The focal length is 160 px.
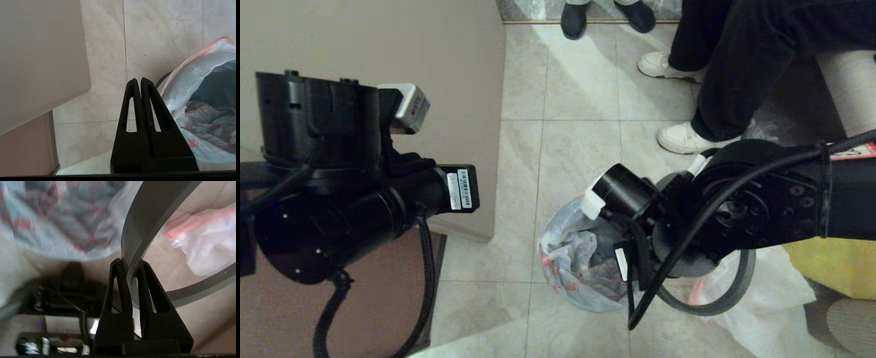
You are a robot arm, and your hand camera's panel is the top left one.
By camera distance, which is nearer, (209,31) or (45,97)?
(45,97)

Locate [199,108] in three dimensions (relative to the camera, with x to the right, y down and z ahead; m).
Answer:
(0.259, 0.062, 0.487)

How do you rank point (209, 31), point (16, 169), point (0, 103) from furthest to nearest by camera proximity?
point (209, 31), point (16, 169), point (0, 103)

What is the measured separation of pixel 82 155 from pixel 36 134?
0.213 m

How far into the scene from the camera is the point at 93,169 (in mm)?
664

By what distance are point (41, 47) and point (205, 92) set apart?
0.480 m

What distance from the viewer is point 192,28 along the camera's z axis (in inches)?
24.16

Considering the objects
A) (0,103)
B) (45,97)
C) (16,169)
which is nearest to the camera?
(0,103)

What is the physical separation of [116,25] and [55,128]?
0.478 meters

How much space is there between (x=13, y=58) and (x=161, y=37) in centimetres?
52.9

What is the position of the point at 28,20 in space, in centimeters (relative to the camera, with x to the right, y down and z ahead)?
(-15.4, -11.7, 28.1)

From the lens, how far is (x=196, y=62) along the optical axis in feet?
1.100

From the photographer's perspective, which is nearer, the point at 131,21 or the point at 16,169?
the point at 16,169

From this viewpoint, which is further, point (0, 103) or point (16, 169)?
point (16, 169)

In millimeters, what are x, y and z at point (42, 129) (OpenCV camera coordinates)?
(-269, 147, 574)

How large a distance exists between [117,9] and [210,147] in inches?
22.29

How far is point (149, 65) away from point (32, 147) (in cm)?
49.9

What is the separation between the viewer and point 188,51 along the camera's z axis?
619mm

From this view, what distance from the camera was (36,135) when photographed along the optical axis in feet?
1.763

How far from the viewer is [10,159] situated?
0.418 meters

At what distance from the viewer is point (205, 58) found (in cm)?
33.2

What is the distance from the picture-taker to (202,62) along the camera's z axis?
32.7 centimetres

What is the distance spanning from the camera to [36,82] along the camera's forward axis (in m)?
0.283
